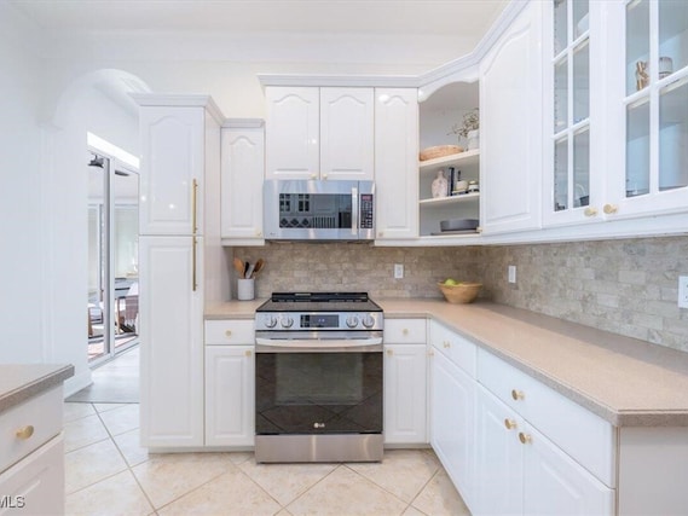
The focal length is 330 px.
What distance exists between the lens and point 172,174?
1.97 metres

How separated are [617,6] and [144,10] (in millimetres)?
2735

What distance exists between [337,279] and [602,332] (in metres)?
1.64

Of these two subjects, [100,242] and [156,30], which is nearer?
[156,30]

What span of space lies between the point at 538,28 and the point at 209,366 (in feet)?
7.94

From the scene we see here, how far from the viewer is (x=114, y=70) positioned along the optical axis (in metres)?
2.51

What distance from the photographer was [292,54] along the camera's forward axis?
2.60 metres

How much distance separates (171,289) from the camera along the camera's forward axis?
1966 mm

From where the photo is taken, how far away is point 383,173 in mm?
2355

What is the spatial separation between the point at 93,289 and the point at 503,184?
454 cm

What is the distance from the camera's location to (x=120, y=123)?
368cm

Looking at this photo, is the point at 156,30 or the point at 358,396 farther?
the point at 156,30

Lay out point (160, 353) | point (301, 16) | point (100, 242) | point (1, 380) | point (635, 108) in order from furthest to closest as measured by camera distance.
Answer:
1. point (100, 242)
2. point (301, 16)
3. point (160, 353)
4. point (635, 108)
5. point (1, 380)

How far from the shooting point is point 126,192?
4766 mm

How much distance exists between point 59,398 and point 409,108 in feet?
7.89

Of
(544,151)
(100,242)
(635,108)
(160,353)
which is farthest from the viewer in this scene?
(100,242)

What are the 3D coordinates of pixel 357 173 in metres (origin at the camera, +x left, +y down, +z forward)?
(-0.09, -0.59, 2.33)

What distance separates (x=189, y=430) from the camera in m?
2.00

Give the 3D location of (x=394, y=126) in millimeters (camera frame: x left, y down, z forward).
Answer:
(-348, -919, 2341)

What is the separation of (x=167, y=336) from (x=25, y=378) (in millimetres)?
1137

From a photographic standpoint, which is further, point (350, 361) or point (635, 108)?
point (350, 361)

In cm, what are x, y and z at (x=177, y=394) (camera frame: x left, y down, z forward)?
(103, 84, 199)

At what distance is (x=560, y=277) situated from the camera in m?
1.83
